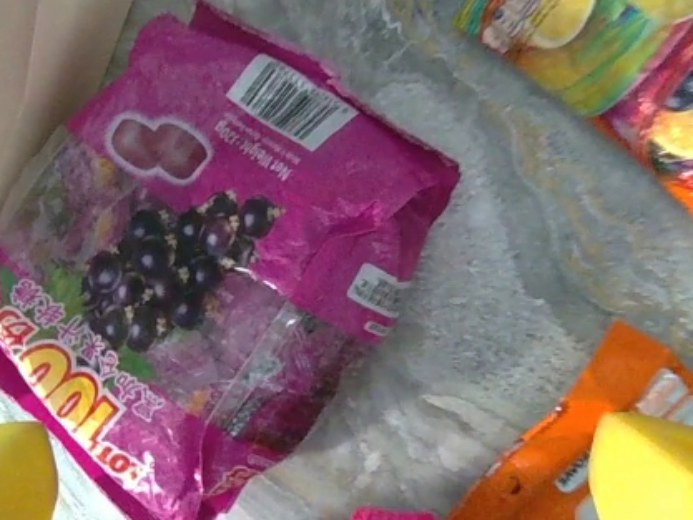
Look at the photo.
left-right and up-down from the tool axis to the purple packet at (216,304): 3.4 cm to the left / 5.1 cm down.
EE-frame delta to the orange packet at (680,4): 11.7 cm to the right / 4.2 cm up / 14.5 cm forward.
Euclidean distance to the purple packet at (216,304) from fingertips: 12.7 cm.
